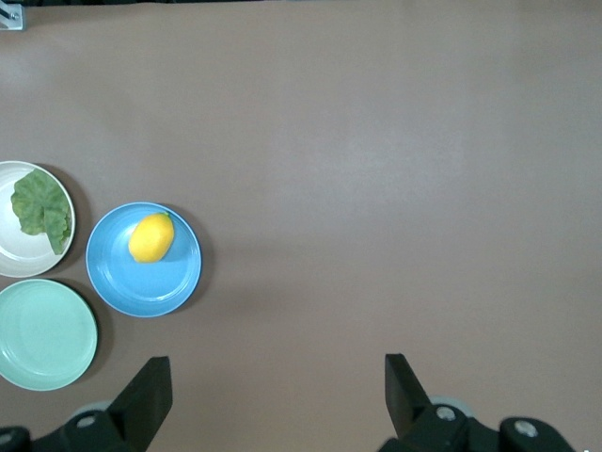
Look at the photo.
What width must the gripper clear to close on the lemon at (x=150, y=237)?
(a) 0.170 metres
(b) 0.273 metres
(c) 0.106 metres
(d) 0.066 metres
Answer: d
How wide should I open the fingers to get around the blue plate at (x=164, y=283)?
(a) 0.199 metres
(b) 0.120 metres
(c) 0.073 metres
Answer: a
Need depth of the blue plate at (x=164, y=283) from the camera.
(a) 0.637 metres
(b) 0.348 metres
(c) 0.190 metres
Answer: a
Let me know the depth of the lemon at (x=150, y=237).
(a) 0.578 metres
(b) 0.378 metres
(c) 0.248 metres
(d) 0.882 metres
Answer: a
